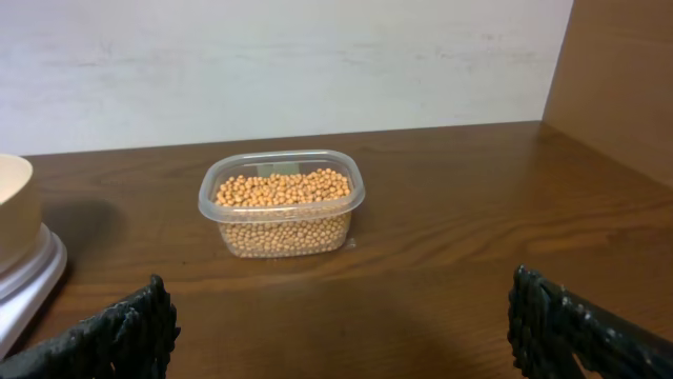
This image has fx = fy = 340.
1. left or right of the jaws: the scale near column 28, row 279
It's left for the scale near column 28, row 279.
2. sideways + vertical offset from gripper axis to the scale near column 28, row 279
Go 0.261 m left and 0.120 m down.
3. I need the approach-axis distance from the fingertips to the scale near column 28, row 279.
It's 0.156 m.
